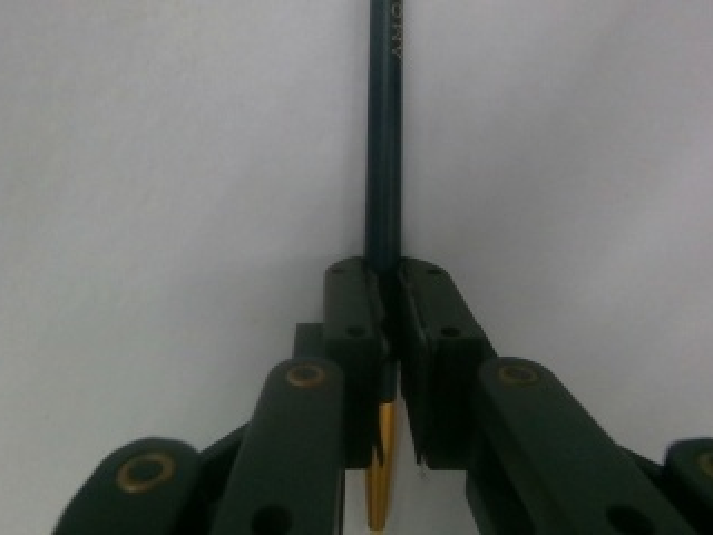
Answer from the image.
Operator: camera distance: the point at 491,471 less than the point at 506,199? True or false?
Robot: true
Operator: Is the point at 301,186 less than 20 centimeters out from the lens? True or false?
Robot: true
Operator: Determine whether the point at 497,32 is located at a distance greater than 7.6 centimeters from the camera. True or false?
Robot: true
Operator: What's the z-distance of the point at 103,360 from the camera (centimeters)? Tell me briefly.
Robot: I'd estimate 11.1 centimeters.
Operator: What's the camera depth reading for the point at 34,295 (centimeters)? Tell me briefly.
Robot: Close to 10.6 centimeters.
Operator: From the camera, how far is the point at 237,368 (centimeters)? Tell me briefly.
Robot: Close to 11.5 centimeters.
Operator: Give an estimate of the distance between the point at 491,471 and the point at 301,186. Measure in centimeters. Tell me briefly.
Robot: Just about 6.7 centimeters.
